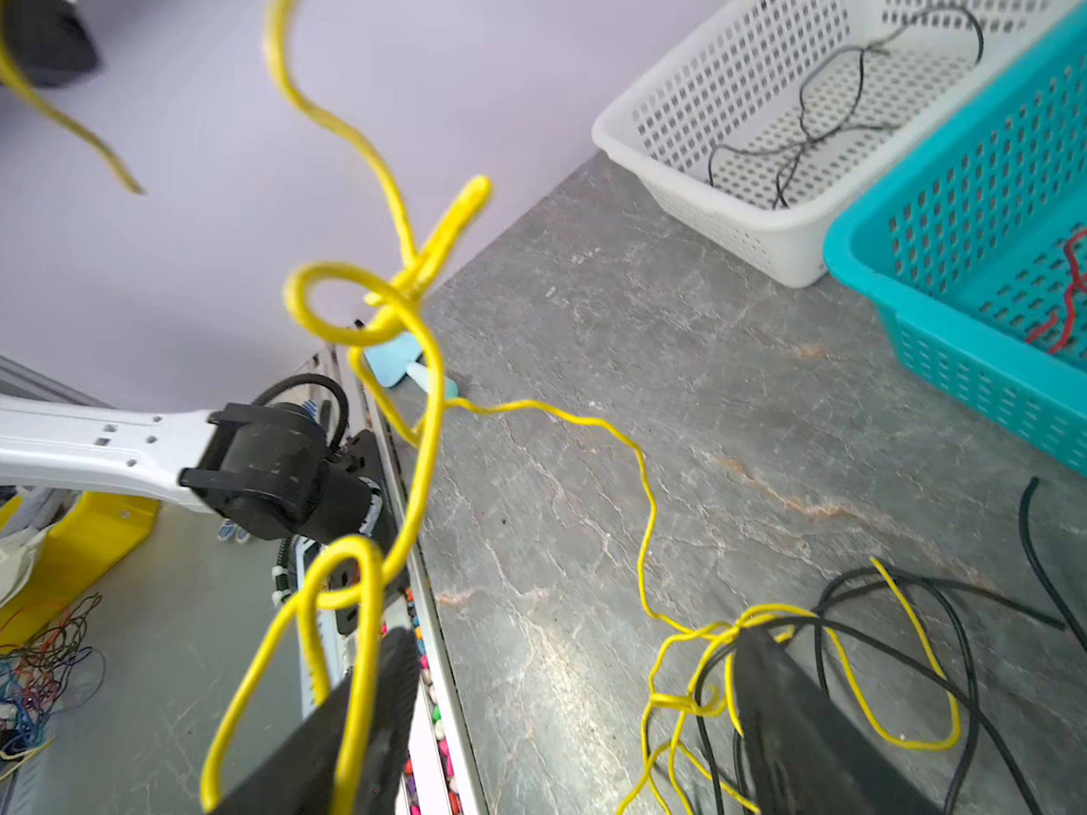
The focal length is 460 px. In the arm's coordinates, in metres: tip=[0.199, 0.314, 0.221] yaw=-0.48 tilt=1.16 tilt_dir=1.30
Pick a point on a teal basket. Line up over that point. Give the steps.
Teal basket: pixel (1085, 140)
Where the gripper would land: (737, 714)
Offset right in the image ~ 0.281 m
Offset up in the image ~ 0.273 m
Image right, in the arm's axes = (cos(yaw), sin(yaw)) = (cos(-0.48), sin(-0.48)) = (0.887, -0.462)
Image up, in the arm's axes = (-sin(yaw), cos(yaw)) = (0.462, 0.887)
Move = offset right * image right + offset up * image up = 0.281 * (0.887, -0.462) + 0.273 * (0.462, 0.887) = (0.375, 0.112) m
New position = tip + move = (0.199, 0.314) + (0.375, 0.112) = (0.574, 0.426) m
Length of the move = sqrt(0.375**2 + 0.112**2) = 0.391 m
Lined up already (within 0.02 m)? 0.391 >= 0.02, so no
